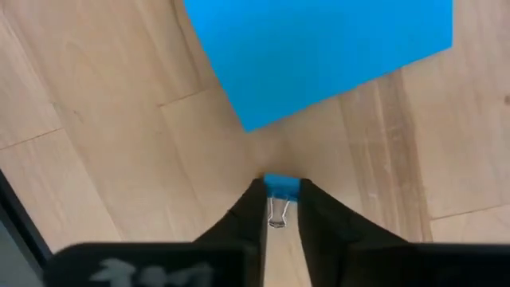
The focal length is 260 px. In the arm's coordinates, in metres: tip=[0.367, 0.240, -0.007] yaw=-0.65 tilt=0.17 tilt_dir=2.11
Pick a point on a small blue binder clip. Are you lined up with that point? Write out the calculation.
Small blue binder clip: at (280, 186)
Spot straight below the gripper: (280, 188)
Gap right in the image ≈ 0.001 m
Gap up in the image ≈ 0.004 m
Image right, in the arm's axes = (cos(yaw), sin(yaw)) = (cos(-0.65), sin(-0.65)) = (0.796, -0.605)
Image up, in the arm's axes = (-sin(yaw), cos(yaw)) = (0.605, 0.796)
Move = gap right * image right + gap up * image up = 0.001 * (0.796, -0.605) + 0.004 * (0.605, 0.796) = (0.003, 0.003) m
Target = tip + move = (0.367, 0.240) + (0.003, 0.003) = (0.370, 0.243) m
Length of the move = sqrt(0.003^2 + 0.003^2) = 0.004 m
Lined up (within 0.02 m)? 0.004 < 0.02, so yes
